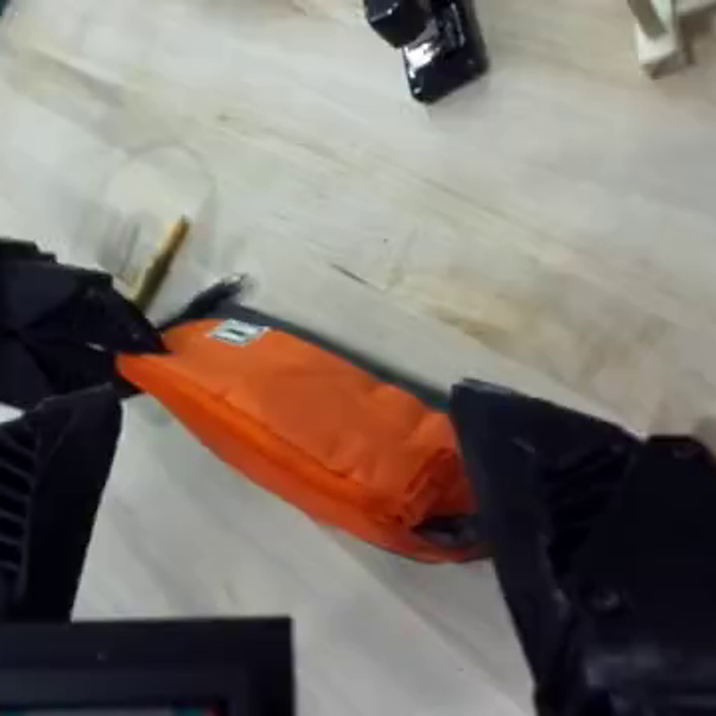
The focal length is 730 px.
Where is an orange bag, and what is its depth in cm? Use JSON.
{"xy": [327, 434], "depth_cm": 32.5}
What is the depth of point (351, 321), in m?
0.421
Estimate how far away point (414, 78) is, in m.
0.399
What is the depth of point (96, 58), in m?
0.655
